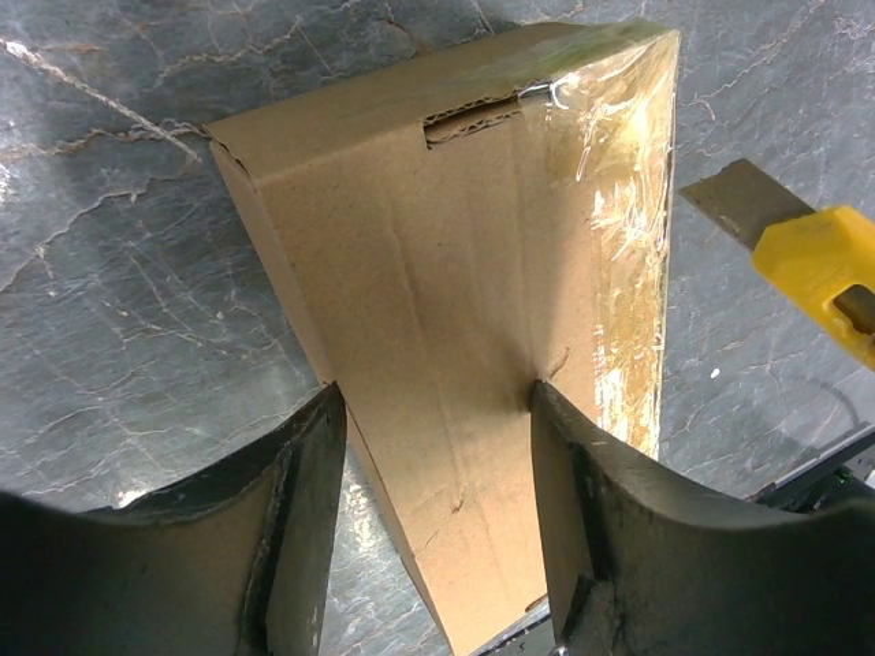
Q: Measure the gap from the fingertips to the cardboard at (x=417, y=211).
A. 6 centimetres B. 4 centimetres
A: A
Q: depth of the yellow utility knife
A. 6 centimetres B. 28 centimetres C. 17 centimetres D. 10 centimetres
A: D
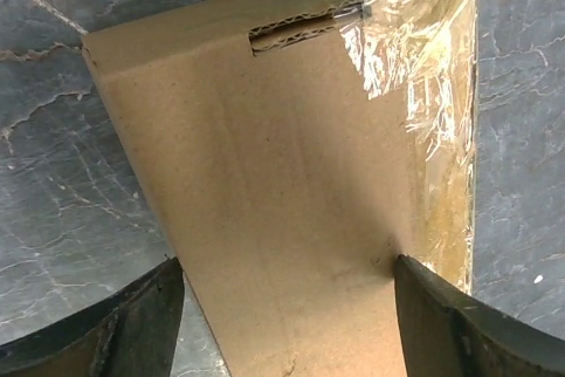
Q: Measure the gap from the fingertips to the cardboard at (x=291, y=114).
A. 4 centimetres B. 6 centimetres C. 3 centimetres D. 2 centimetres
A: B
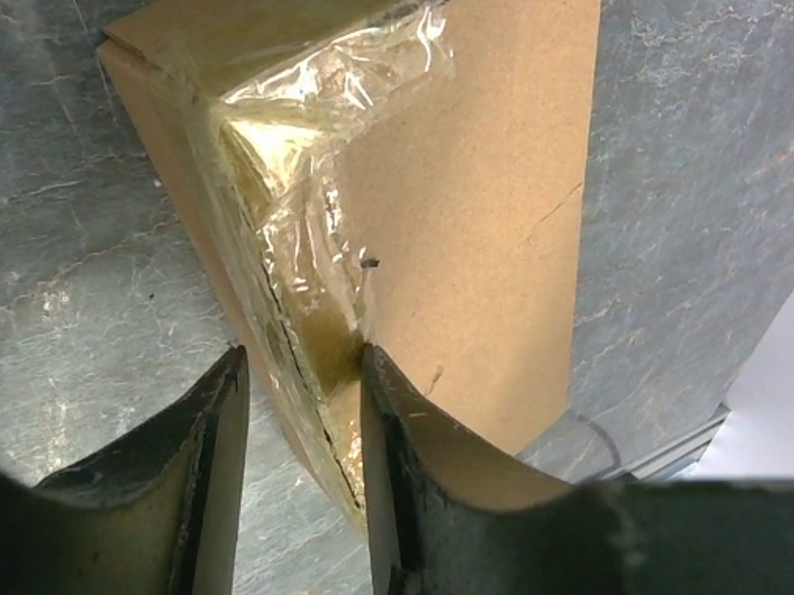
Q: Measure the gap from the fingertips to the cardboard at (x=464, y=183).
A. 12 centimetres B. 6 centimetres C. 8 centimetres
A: B
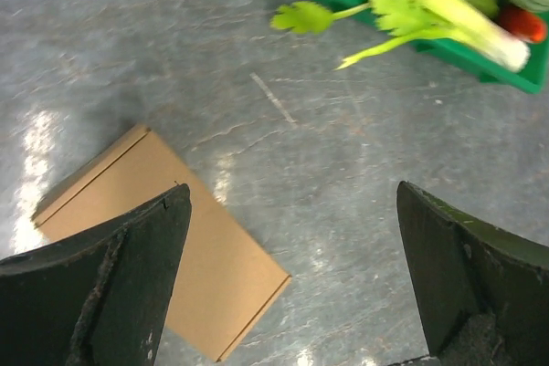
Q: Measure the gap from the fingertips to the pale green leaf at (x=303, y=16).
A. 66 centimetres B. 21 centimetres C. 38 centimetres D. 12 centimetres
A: B
